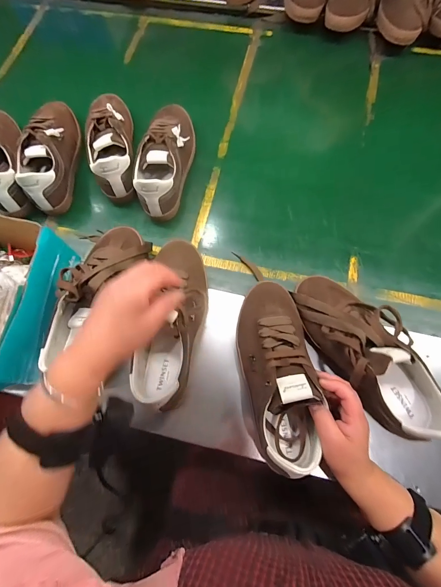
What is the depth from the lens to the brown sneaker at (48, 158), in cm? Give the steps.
Opposite edges: (60, 101), (43, 213)
Physical size parallel to the image plane ~ 23.0 cm
Apparent size = sqrt((60 - 43)**2 + (213 - 101)**2) = 113 px
Focal length ~ 290 px
Distance from the camera = focal length * physical size / apparent size = 290 * 23.0 / 113 = 59.0 cm
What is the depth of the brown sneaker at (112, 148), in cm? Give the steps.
Opposite edges: (111, 93), (112, 202)
Physical size parallel to the image plane ~ 22.2 cm
Apparent size = sqrt((112 - 111)**2 + (202 - 93)**2) = 109 px
Distance from the camera = focal length * physical size / apparent size = 290 * 22.2 / 109 = 59.1 cm
